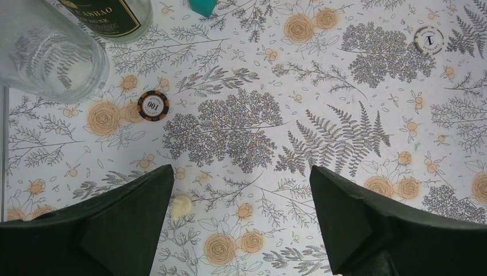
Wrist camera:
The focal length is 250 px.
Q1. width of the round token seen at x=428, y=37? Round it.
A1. 4cm

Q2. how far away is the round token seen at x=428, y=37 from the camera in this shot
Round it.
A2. 33cm

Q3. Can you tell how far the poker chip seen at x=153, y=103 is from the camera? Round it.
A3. 31cm

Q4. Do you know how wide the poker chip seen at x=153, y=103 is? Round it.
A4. 4cm

